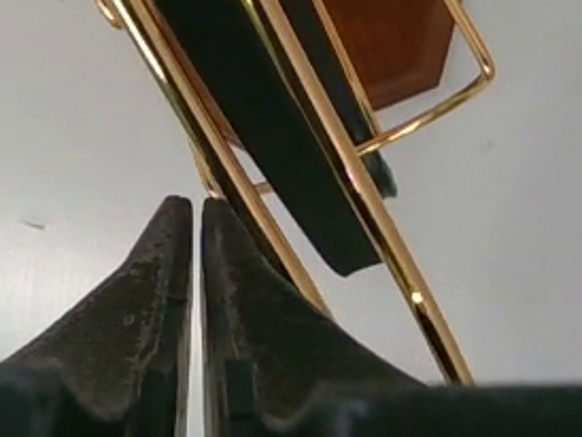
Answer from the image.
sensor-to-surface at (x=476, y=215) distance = 39.9 cm
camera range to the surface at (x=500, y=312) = 41.3 cm
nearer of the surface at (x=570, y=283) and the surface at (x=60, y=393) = The surface at (x=60, y=393)
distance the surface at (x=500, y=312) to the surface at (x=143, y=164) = 18.4 cm
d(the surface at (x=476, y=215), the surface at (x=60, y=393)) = 37.7 cm
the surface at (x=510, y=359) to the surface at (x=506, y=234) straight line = 6.3 cm
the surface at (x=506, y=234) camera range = 40.1 cm
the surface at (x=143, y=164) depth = 40.0 cm
